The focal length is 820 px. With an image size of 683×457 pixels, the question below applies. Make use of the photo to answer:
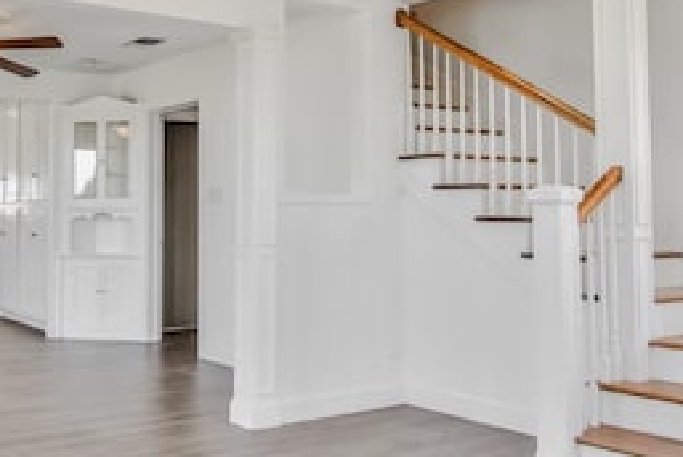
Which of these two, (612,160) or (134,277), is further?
(134,277)

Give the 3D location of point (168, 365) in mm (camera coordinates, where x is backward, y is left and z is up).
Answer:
(-6125, 1318, -1031)

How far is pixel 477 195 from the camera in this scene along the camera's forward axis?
16.4 feet

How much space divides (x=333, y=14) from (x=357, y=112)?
2.21ft

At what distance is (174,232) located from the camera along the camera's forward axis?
7659 mm

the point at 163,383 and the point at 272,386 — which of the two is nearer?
the point at 272,386

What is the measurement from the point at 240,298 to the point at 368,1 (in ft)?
6.64

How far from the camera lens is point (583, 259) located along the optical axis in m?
4.16

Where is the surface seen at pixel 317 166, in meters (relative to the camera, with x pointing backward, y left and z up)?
(-5.75, 0.20, 0.44)

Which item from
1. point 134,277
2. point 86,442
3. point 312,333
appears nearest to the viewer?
point 86,442

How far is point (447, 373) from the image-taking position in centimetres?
517

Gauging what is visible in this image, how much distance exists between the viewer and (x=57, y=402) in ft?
15.8

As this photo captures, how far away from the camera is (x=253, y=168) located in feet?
15.0

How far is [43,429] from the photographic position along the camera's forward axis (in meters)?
4.23

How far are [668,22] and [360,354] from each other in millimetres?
2601

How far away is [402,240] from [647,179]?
1.53 metres

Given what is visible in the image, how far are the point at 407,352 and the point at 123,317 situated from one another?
2818 millimetres

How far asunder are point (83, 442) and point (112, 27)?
104 inches

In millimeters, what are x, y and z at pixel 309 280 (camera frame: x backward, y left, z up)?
(-4914, 216, -298)

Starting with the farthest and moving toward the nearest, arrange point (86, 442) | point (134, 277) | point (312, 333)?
1. point (134, 277)
2. point (312, 333)
3. point (86, 442)

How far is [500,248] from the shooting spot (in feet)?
15.9

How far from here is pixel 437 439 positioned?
14.9ft

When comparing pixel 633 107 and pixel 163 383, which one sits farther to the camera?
pixel 163 383
